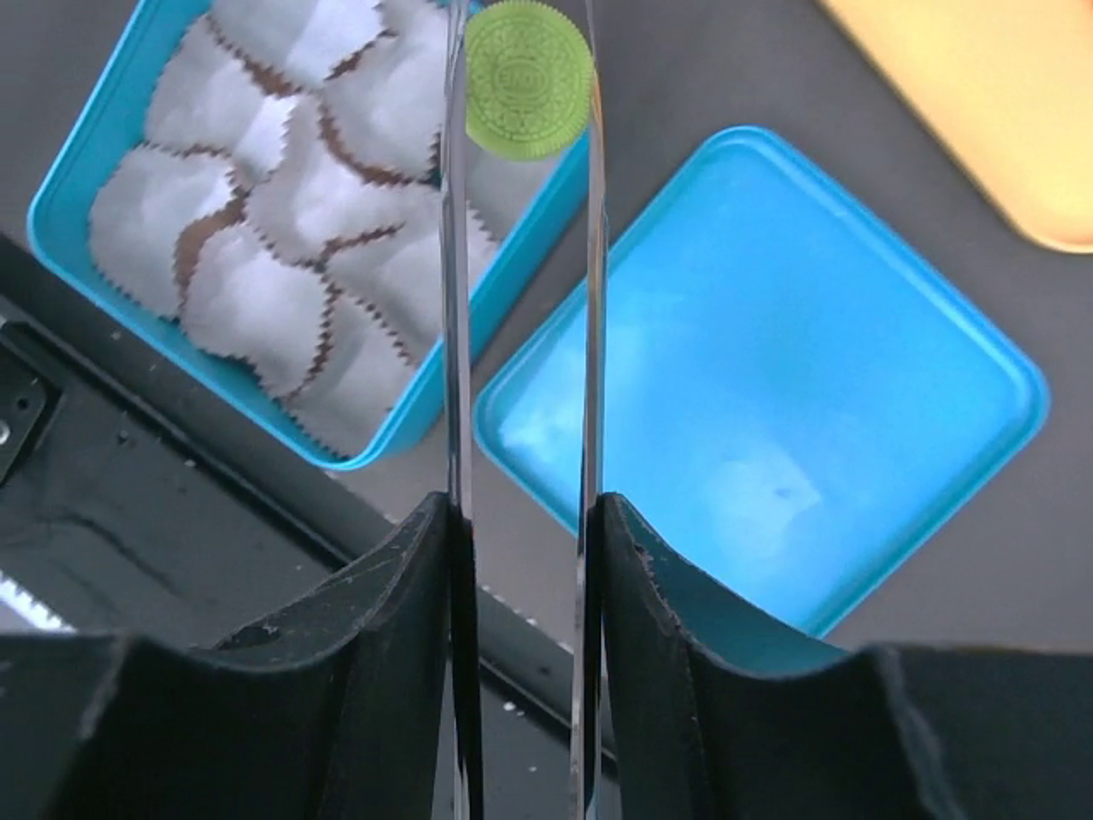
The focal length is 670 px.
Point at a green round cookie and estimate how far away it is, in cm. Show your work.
Pixel: (530, 58)
Edges: (468, 80), (591, 80)
Apparent size = 591 - 468 = 123 px
Real size: about 2.6 cm
Distance = focal length * real size / apparent size = 670 * 2.6 / 123 = 14.2 cm
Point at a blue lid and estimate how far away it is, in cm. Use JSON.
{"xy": [810, 402], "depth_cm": 29.6}
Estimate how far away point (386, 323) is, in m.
0.291
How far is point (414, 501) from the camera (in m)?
0.326
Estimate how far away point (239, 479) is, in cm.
35.1
